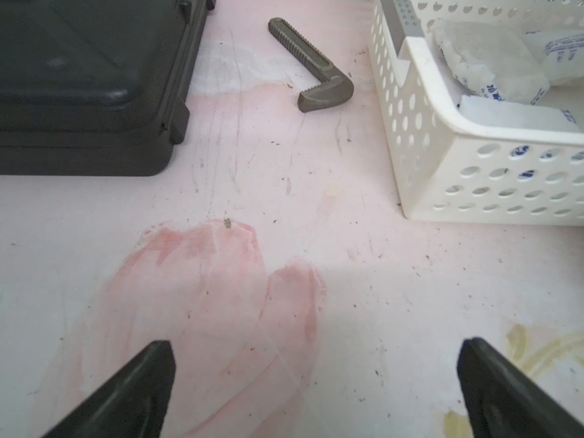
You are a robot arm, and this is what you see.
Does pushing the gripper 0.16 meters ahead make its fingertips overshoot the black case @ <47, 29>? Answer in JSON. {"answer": true}
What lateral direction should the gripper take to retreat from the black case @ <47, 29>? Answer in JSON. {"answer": "right"}
